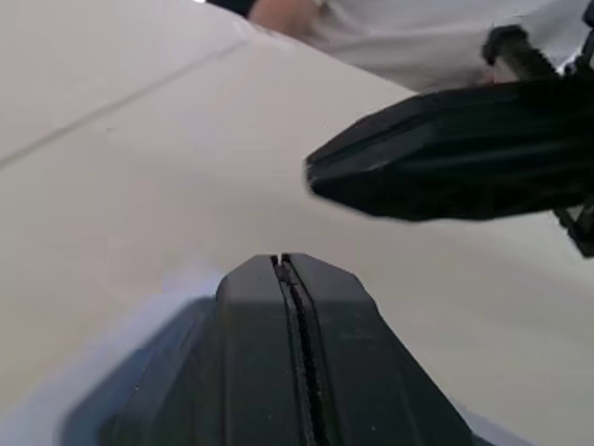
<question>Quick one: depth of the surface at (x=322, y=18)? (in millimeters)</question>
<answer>about 909 millimeters</answer>
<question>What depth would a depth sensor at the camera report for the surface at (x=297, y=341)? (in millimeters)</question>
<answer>about 73 millimeters</answer>
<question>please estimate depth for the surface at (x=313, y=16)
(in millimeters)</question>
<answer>about 906 millimeters</answer>
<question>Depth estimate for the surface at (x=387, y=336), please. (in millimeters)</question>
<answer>about 76 millimeters</answer>
